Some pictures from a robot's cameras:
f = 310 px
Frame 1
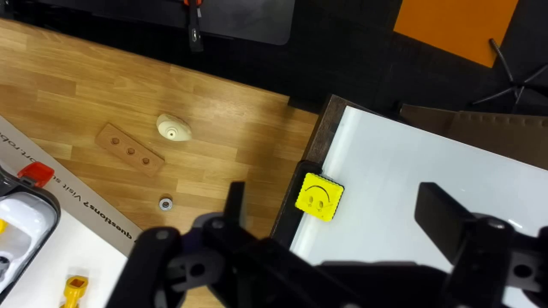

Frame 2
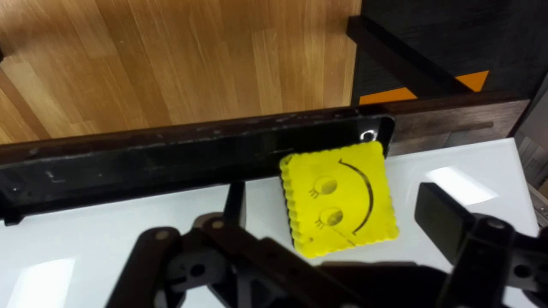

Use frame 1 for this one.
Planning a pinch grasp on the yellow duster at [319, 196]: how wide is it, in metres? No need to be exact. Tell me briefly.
The yellow duster at [319, 196] is roughly 0.05 metres across.
